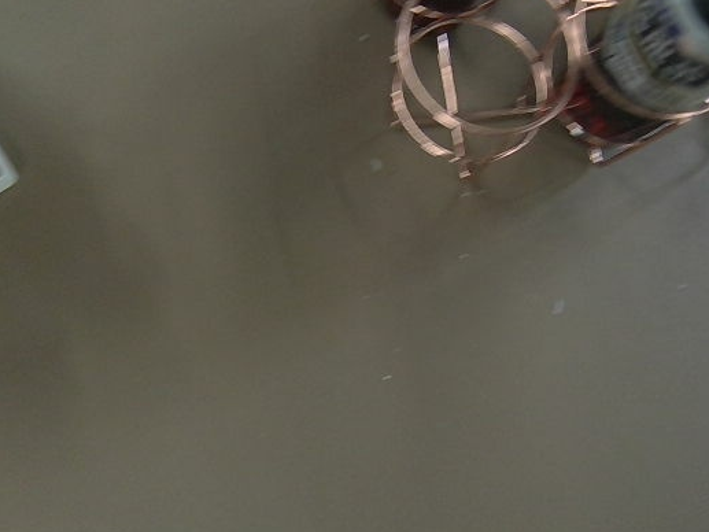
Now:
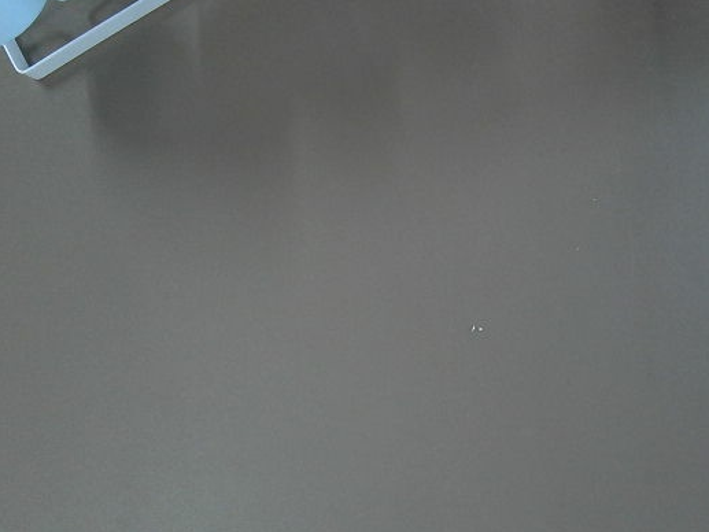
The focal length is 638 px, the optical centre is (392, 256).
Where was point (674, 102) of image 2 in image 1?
[311, 344]
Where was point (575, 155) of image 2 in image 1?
[232, 401]
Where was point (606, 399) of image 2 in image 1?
out of view
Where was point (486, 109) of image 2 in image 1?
[147, 369]
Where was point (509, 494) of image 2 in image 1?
out of view
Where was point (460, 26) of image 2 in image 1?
[116, 297]
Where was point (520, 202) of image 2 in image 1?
[187, 449]
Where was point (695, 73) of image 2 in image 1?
[326, 317]
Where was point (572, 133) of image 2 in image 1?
[227, 382]
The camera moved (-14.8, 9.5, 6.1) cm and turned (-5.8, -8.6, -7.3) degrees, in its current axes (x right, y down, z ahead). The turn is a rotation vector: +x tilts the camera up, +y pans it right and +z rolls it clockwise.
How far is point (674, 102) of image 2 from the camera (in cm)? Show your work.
Match in image 1: (311, 344)
Lens distortion: small
With the camera's turn undone = (311, 344) rotated by (5.8, 8.6, 7.3) degrees = (401, 274)
Shift in x = 401 − 674 = -273 px
Pixels from centre = 401 − 392 = 9 px
Depth = (focal length × move right − pixels from centre × move ahead) ÷ shift = (638 × (-14.8) − 9 × 6.1) ÷ (-273) = (-9442.4 − 54.9) ÷ (-273) = -9497.3 ÷ (-273) = 34.8 cm
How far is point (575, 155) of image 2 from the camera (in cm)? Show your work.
Match in image 1: (232, 401)
Lens distortion: small
With the camera's turn undone = (232, 401) rotated by (5.8, 8.6, 7.3) degrees = (320, 317)
Shift in x = 320 − 575 = -255 px
Pixels from centre = 320 − 392 = -72 px
Depth = (focal length × move right − pixels from centre × move ahead) ÷ shift = (638 × (-14.8) − (-72) × 6.1) ÷ (-255) = (-9442.4 − (-439.2)) ÷ (-255) = -9003.2 ÷ (-255) = 35.3 cm
